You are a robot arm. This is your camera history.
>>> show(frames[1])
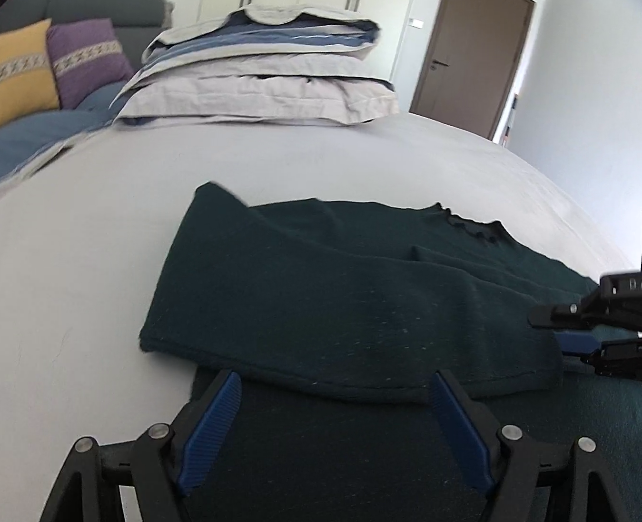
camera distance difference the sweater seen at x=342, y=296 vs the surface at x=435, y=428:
5.7 cm
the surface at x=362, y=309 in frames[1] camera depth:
18.3 cm
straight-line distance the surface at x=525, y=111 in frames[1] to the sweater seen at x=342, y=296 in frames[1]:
262.4 cm
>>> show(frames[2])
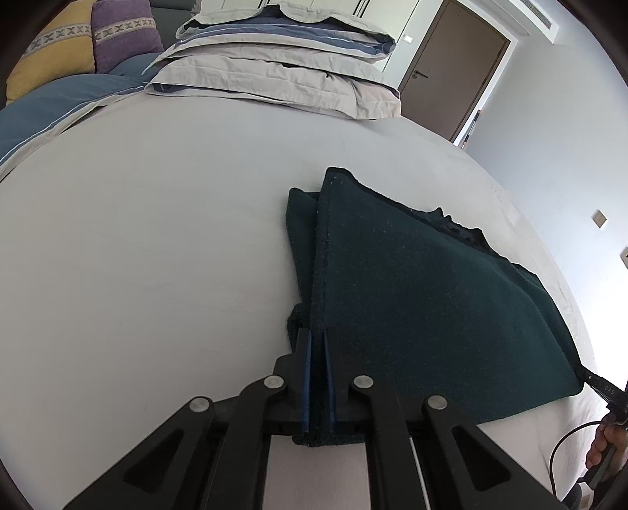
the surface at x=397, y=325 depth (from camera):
16.4 cm
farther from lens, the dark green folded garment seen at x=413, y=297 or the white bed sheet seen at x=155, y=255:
The dark green folded garment
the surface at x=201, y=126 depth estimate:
32.2 cm
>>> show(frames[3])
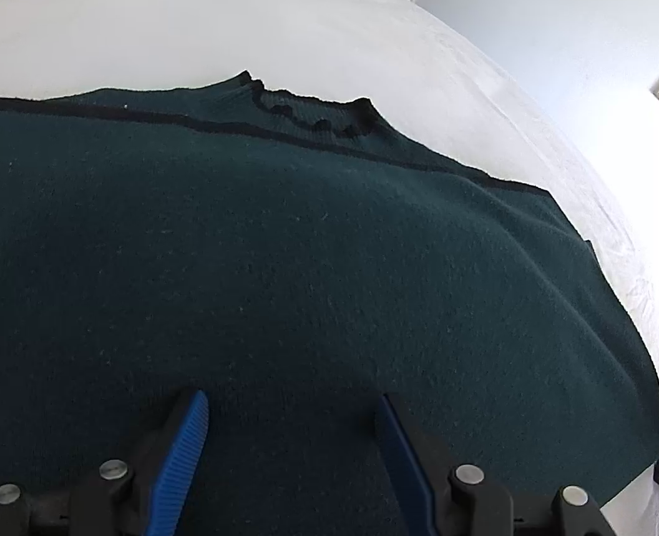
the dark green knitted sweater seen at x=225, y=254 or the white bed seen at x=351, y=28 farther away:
The white bed
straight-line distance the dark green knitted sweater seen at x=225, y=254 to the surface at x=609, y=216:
57.6 cm
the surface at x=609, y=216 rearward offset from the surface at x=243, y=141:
27.7 cm
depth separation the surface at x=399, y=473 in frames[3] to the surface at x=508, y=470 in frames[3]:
4.5 cm
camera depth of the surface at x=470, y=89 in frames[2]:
166.5 cm
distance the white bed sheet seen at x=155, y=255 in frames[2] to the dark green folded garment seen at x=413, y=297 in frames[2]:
20.6 cm
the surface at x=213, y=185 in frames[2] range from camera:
22.3 cm
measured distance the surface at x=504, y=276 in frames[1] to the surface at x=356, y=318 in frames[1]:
18.7 cm
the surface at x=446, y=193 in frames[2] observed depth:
44.3 cm
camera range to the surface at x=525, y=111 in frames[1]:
172.5 cm
